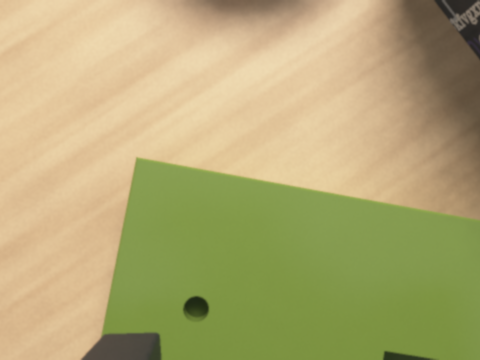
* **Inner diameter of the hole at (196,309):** 5 mm
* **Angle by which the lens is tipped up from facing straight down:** 4°
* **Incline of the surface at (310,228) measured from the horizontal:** 0°
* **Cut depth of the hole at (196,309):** 7 mm
